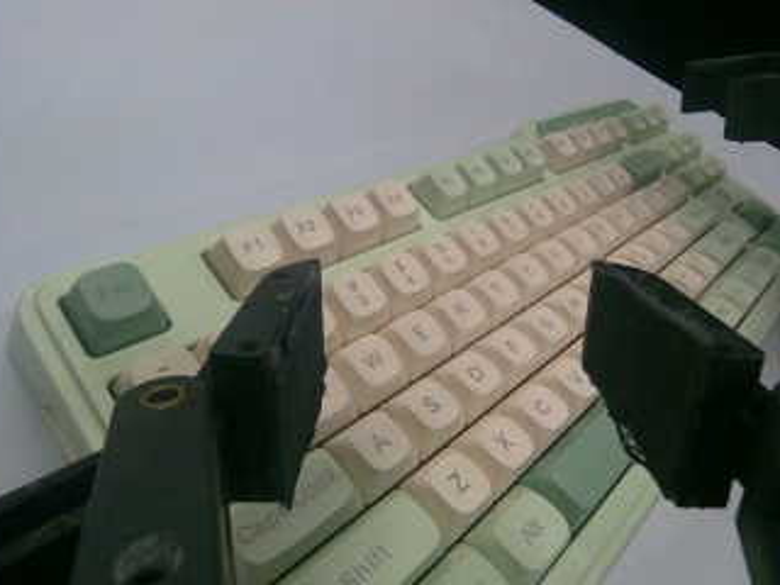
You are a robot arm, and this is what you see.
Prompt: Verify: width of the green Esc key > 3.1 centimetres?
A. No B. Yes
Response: A.

